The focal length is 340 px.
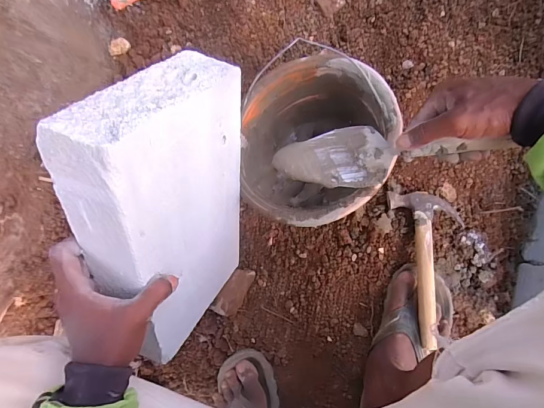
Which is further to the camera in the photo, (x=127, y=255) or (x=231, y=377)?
(x=231, y=377)

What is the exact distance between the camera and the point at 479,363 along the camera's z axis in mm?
227

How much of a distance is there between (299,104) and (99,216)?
381 millimetres

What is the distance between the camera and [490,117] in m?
0.295

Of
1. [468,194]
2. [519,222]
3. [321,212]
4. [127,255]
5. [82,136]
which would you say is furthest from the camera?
[519,222]

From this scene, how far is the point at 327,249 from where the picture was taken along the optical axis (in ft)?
2.008

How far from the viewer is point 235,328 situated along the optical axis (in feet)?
2.082

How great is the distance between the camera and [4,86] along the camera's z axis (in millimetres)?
849

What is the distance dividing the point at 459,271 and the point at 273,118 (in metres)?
0.421

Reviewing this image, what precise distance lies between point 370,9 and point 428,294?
597 mm

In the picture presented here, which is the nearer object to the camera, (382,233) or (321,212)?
(321,212)

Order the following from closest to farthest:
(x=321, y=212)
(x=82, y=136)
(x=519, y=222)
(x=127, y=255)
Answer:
(x=82, y=136), (x=127, y=255), (x=321, y=212), (x=519, y=222)

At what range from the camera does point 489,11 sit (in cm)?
64.2

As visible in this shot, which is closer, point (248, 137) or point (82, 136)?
point (82, 136)

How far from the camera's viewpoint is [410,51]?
2.124ft

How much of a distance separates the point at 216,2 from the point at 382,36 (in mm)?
385

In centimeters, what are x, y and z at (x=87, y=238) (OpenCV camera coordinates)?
(-17.7, 3.3, 34.6)

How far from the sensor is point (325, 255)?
612mm

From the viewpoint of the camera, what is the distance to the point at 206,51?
73.6 cm

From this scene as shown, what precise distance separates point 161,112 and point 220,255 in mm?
273

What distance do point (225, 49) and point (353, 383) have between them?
26.72 inches

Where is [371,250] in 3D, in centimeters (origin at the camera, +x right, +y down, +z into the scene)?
(17.7, 8.2, 58.5)

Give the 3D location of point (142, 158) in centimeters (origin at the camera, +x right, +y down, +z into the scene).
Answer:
(-10.7, -3.8, 29.5)
